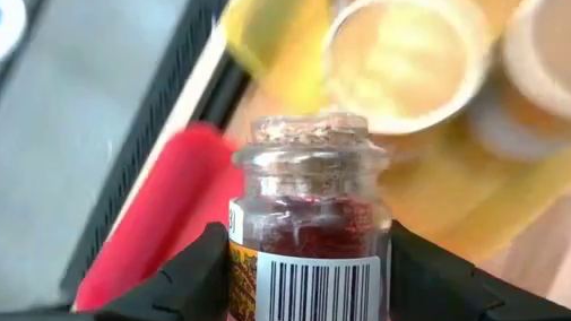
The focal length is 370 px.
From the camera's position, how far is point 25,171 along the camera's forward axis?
130.5cm

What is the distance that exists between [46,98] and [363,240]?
158.2 cm

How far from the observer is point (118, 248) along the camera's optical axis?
201mm

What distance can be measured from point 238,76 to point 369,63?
0.454ft

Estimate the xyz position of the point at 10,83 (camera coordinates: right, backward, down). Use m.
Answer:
(-1.079, -1.392, -0.305)

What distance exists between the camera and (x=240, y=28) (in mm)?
211

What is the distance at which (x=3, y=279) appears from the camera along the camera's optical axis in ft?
4.057

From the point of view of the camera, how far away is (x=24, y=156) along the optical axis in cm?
131.6

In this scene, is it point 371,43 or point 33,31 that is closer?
point 371,43

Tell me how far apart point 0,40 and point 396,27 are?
1.791 m

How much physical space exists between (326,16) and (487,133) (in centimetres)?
14.4

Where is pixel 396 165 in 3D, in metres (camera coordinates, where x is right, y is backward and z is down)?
(0.072, -0.241, 0.004)

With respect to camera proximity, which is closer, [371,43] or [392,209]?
[371,43]

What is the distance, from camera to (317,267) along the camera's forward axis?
0.076 metres

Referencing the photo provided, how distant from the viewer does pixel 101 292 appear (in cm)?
19.6

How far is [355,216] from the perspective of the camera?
0.262 feet

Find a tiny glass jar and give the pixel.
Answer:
(304, 253)

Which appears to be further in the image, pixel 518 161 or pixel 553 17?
pixel 518 161
